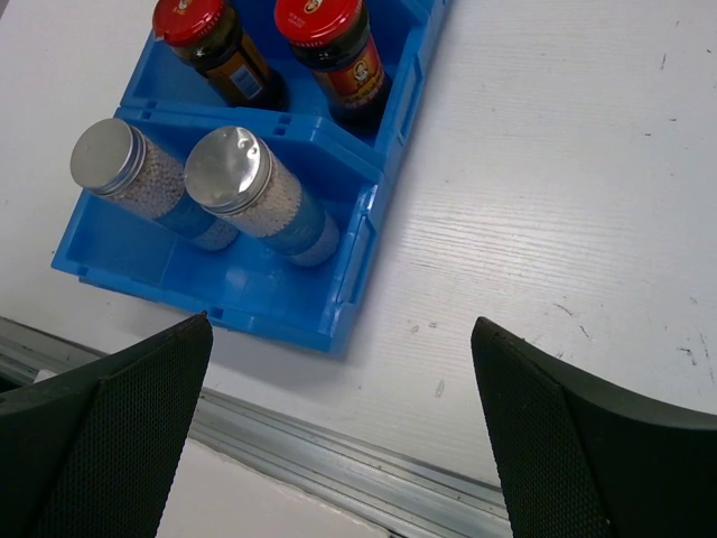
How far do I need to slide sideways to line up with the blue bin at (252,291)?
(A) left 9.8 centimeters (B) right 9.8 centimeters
(A)
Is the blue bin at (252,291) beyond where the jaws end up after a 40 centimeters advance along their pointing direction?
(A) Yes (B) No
(B)
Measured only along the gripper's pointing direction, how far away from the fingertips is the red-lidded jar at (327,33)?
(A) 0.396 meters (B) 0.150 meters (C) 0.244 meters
(C)
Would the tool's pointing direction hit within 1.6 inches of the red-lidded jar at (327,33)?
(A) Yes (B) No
(A)
